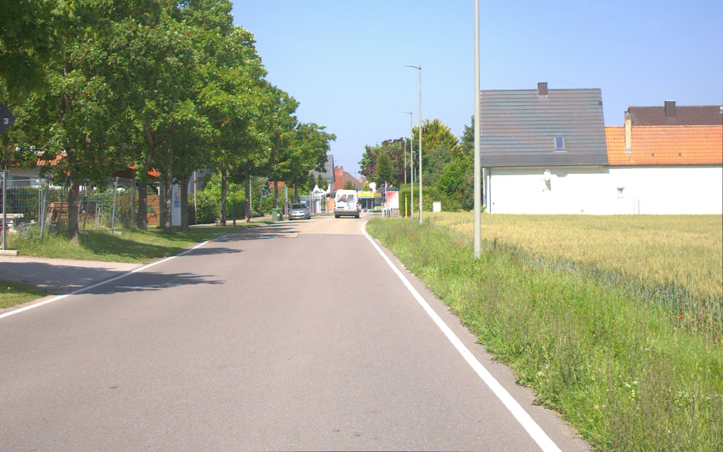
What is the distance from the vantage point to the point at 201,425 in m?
8.96

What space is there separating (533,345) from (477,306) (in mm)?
5366

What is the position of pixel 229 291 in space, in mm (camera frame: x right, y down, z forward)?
(-2210, 1188, 21944)

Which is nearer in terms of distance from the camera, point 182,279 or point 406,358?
point 406,358

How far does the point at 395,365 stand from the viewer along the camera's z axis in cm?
1239

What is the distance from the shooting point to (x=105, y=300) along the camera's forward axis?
20.0 meters

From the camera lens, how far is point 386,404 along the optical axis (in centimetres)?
990

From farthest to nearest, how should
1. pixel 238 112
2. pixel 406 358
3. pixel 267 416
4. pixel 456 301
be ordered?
pixel 238 112 > pixel 456 301 > pixel 406 358 > pixel 267 416

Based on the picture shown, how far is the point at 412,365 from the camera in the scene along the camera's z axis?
12235 millimetres

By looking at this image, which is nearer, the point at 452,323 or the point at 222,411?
the point at 222,411

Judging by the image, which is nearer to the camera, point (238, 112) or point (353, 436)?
point (353, 436)

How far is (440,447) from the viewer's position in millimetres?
8145

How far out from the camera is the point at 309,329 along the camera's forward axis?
15.6m

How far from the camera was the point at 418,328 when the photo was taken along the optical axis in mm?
15912

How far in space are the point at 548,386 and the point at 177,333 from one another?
19.3ft

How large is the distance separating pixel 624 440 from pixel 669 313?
6.21 metres

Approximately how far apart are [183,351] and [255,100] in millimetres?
35348

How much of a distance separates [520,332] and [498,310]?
77.4 inches

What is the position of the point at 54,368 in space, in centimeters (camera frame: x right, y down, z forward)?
(-278, 134, 1180)

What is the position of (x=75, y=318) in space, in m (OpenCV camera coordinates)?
(-3.68, 1.25, 16.71)

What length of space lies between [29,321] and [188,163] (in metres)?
41.9

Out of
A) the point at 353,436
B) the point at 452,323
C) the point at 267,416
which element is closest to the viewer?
the point at 353,436

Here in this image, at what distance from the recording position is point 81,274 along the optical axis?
26.1 meters
